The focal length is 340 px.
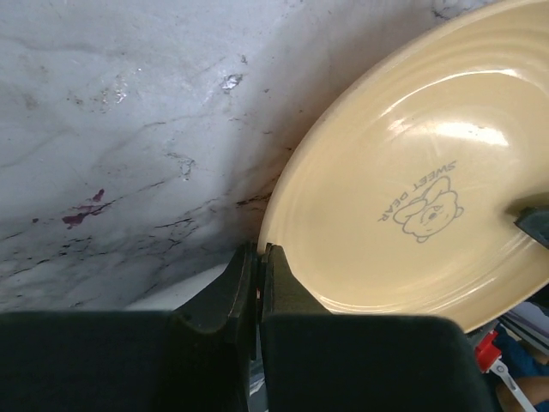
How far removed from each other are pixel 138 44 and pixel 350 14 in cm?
7.6

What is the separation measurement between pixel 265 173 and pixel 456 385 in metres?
0.113

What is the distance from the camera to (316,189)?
0.146 metres

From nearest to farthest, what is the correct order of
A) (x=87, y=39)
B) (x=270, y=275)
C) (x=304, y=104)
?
(x=87, y=39) < (x=270, y=275) < (x=304, y=104)

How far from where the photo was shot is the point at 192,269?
0.141 meters

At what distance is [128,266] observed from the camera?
12.0 centimetres

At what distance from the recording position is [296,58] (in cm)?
11.6

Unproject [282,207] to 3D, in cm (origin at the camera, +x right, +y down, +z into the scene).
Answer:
(0.2, -0.1, 14.0)

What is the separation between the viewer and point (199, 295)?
0.289 ft

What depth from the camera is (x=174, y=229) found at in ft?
0.406

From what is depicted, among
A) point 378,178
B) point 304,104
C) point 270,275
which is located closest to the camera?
point 270,275

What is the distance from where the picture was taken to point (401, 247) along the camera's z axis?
0.631 ft

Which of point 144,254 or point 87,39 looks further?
point 144,254

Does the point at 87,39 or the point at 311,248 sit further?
the point at 311,248

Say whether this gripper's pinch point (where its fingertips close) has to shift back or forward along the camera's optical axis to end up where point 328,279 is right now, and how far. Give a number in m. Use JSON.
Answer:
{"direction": "forward", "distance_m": 0.034}

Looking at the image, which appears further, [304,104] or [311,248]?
[311,248]

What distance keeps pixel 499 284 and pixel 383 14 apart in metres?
0.204

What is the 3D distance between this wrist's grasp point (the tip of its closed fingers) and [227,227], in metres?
0.020

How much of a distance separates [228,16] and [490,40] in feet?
0.342

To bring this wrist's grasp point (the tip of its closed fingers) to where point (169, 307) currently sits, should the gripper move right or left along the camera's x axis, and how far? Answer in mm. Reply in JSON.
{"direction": "left", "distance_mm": 40}

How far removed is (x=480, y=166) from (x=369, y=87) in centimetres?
9.6

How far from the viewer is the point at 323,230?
16.2 cm

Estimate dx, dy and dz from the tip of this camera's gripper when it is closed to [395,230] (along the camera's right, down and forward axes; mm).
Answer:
(71, -8, 33)

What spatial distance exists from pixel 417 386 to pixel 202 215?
10.8 centimetres

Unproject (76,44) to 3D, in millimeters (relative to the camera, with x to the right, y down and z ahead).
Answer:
(-47, -38, 77)

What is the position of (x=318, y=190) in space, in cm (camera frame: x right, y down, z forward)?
(1.8, -0.9, 14.7)

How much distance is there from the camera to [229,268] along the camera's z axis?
111mm
